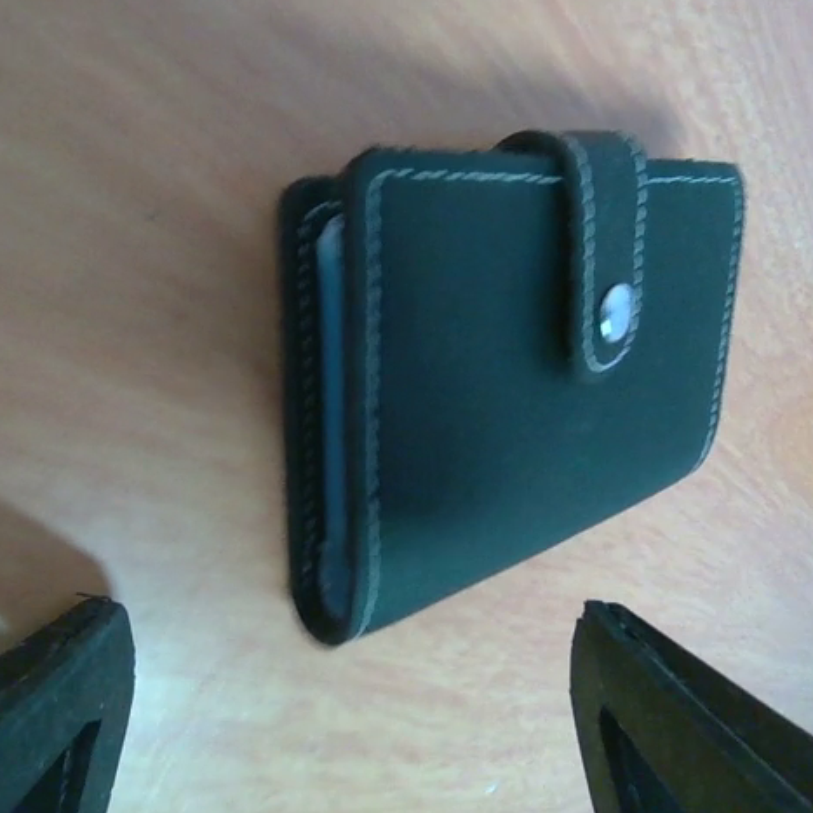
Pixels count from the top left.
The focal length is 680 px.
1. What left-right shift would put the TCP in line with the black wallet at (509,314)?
Right by 0.023m.
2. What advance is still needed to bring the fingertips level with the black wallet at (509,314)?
0.027m.
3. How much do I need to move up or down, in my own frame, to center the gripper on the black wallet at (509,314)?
Up by 0.038m.
